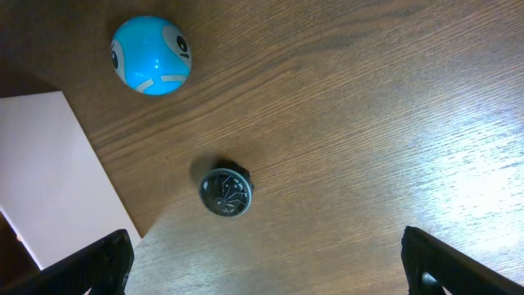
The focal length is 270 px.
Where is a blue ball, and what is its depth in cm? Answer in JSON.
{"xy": [150, 47], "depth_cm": 19.0}
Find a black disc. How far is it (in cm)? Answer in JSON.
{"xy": [226, 188], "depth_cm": 25.2}
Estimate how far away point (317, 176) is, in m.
0.26
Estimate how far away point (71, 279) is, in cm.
6.7
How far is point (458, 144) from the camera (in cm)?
23.0
